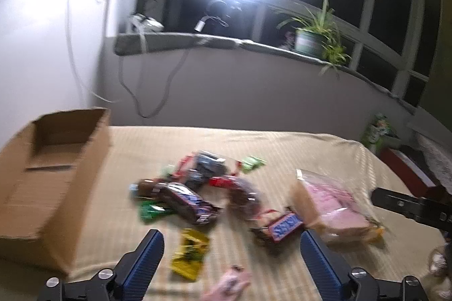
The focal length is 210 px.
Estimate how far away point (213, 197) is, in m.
0.257
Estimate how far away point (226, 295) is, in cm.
15.4
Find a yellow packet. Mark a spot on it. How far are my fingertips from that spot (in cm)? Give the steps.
Where the fingertips would meet: pixel (232, 229), depth: about 13.1 cm
Yellow packet: pixel (189, 253), depth: about 17.5 cm
Forward = object depth - fingertip depth = 17.5 - 13.1 = 4.4 cm
Right of the fingertips: about -3.9 cm
Down from the fingertips: about 3.5 cm
Total distance = sqrt(forward^2 + right^2 + down^2) = sqrt(4.4^2 + (-3.9)^2 + 3.5^2) = 6.8 cm
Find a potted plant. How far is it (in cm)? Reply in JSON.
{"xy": [313, 38], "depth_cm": 62.1}
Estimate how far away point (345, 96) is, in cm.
74.4
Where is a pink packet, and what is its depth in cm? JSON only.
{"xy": [226, 288], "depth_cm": 15.8}
